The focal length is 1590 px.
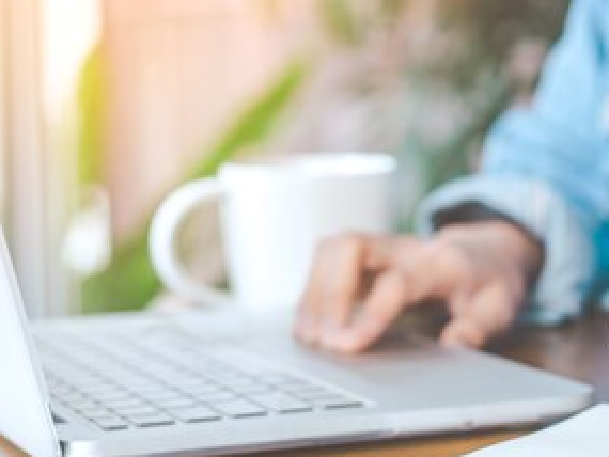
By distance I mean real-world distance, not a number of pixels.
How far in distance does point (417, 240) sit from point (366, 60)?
1609mm

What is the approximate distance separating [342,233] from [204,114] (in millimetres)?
1519

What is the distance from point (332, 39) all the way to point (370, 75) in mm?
96

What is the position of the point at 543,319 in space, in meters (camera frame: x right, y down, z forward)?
(0.18, 0.07, 1.20)

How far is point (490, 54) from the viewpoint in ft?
9.20

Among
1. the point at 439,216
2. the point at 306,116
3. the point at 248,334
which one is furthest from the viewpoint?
the point at 306,116

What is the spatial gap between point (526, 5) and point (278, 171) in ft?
5.51

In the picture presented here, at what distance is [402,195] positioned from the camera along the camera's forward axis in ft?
8.91

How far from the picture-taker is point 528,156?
138 centimetres

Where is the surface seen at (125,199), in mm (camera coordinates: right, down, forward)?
(-282, -45, 2501)

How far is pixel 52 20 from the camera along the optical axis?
245 centimetres

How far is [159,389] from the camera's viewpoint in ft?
2.86

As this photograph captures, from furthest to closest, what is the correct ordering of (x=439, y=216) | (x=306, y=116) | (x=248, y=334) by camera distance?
(x=306, y=116) → (x=439, y=216) → (x=248, y=334)

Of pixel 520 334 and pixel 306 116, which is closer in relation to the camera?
pixel 520 334

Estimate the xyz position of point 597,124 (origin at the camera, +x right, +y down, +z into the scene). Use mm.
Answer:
(260, -92, 1403)

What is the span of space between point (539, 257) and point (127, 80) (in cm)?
138

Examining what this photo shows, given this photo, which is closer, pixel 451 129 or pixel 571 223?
pixel 571 223

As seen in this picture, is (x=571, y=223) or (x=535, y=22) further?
(x=535, y=22)

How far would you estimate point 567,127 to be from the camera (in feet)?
4.64

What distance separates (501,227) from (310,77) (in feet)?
4.80

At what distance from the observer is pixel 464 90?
9.13 ft

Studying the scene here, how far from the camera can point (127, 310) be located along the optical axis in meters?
2.50

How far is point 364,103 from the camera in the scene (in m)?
2.71
